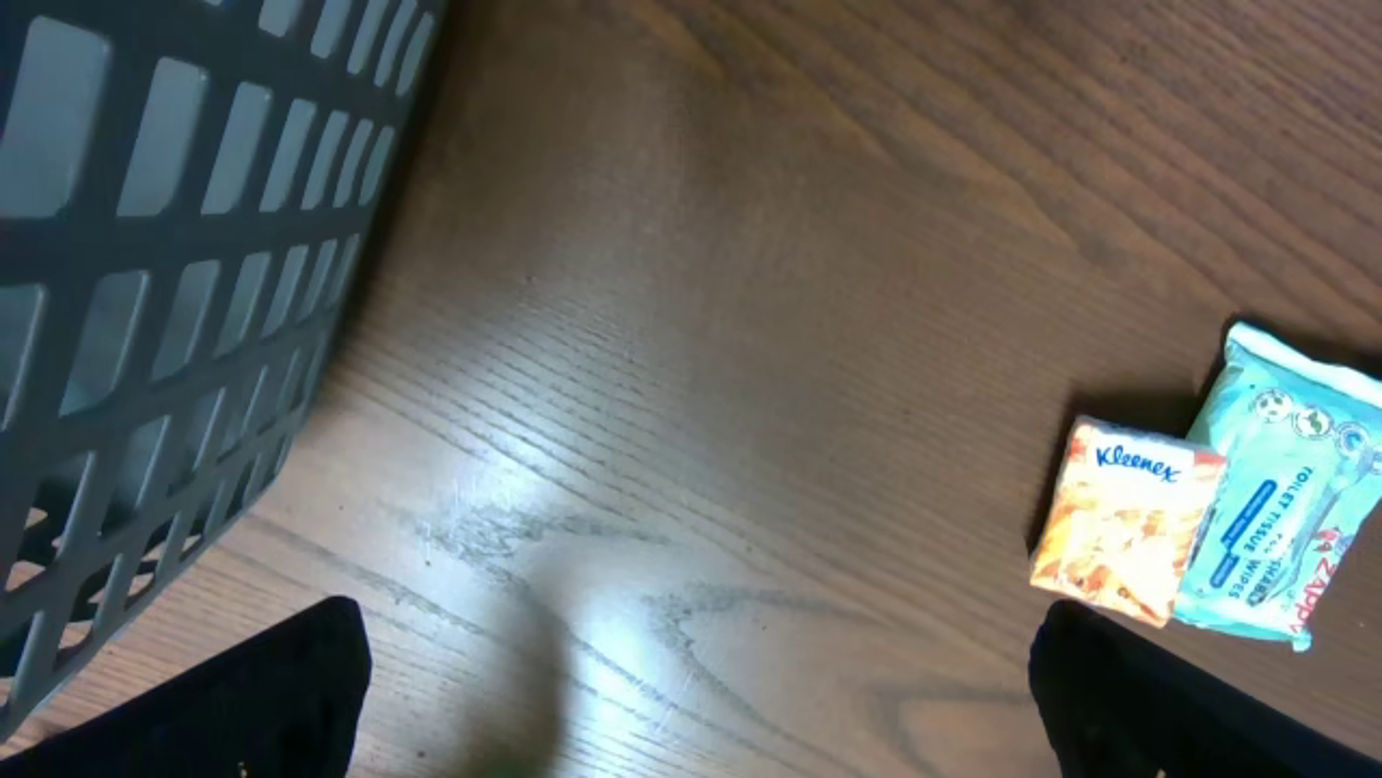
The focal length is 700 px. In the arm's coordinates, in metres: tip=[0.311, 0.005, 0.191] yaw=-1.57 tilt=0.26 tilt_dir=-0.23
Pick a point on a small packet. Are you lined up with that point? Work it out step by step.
Small packet: pixel (1139, 478)
Going straight down, the gripper lands at: (663, 374)
Offset right in the picture ~ 0.191 m
Offset up in the picture ~ -0.035 m
Picture right, in the arm's axes = (cos(yaw), sin(yaw)) = (cos(-1.57), sin(-1.57)) = (0.001, -1.000)
Picture up, in the arm's axes = (-sin(yaw), cos(yaw)) = (1.000, 0.001)
Move = offset right * picture right + offset up * picture up = 0.191 * (0.001, -1.000) + (-0.035) * (1.000, 0.001) = (-0.035, -0.191) m
Goal = tip + move = (0.311, 0.005) + (-0.035, -0.191) = (0.276, -0.186) m
Distance to move = sqrt((-0.035)**2 + (-0.191)**2) = 0.194 m
Lined up (within 0.02 m)? 0.194 >= 0.02, so no
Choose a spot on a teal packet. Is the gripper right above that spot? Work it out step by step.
Teal packet: pixel (1288, 420)
Going straight down, the gripper lands at: (663, 374)
Offset right in the picture ~ 0.253 m
Offset up in the picture ~ -0.012 m
Picture right, in the arm's axes = (cos(yaw), sin(yaw)) = (cos(-1.57), sin(-1.57)) = (0.001, -1.000)
Picture up, in the arm's axes = (-sin(yaw), cos(yaw)) = (1.000, 0.001)
Move = offset right * picture right + offset up * picture up = 0.253 * (0.001, -1.000) + (-0.012) * (1.000, 0.001) = (-0.012, -0.253) m
Goal = tip + move = (0.311, 0.005) + (-0.012, -0.253) = (0.299, -0.248) m
Distance to move = sqrt((-0.012)**2 + (-0.253)**2) = 0.253 m
Lined up (within 0.02 m)? 0.253 >= 0.02, so no
